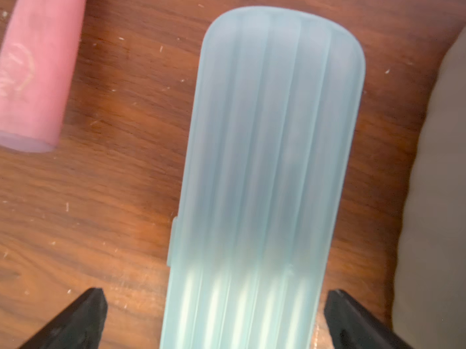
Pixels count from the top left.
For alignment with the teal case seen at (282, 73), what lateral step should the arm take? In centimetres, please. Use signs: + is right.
+3.4

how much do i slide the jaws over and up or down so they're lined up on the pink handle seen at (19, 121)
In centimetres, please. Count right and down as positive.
[-7.7, -6.2]

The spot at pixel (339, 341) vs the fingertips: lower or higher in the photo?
lower

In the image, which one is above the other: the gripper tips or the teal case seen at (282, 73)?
the teal case seen at (282, 73)

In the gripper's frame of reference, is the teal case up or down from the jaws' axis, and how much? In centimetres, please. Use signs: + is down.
-7.5

